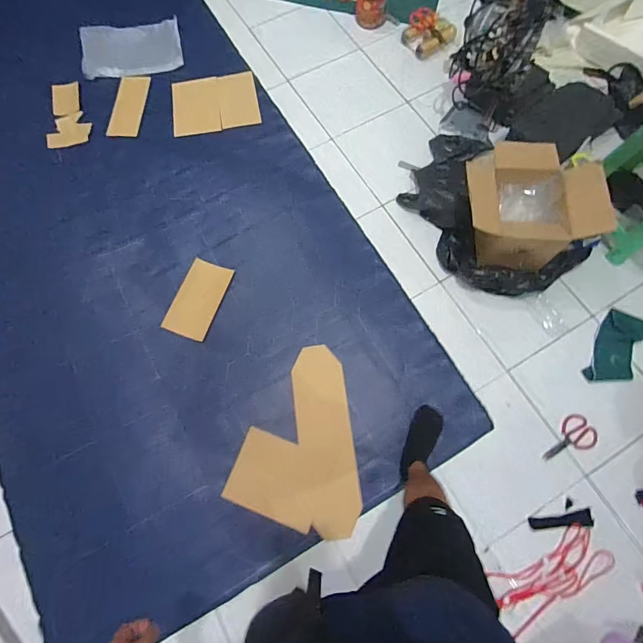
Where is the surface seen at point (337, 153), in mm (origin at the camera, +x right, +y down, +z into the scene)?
(71, -735, 1649)

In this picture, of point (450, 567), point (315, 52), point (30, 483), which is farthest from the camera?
point (315, 52)

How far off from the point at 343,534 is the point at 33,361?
1252 mm

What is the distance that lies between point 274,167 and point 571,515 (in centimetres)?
169.2

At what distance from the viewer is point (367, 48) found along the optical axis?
1798 millimetres

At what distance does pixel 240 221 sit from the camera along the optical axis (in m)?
1.553

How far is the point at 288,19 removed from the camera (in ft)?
6.183

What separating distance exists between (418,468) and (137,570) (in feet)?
2.931

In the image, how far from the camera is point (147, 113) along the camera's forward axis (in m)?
1.745

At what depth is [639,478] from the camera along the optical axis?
1256 mm

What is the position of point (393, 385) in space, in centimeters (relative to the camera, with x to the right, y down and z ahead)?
(25.4, 22.7, 132.9)

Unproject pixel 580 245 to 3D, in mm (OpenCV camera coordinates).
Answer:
(978, -287, 1415)

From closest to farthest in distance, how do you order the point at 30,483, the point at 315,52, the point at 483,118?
the point at 30,483 < the point at 483,118 < the point at 315,52

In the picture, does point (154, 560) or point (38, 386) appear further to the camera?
point (38, 386)

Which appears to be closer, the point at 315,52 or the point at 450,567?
the point at 450,567

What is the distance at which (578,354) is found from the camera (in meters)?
1.370

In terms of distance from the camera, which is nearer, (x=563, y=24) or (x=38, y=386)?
(x=38, y=386)

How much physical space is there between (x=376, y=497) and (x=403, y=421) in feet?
0.862

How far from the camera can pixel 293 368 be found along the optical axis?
135.8 cm

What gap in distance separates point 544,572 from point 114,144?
2334mm

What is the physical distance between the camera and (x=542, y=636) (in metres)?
1.078

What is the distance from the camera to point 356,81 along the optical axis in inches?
69.24

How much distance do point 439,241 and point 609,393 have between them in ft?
2.686
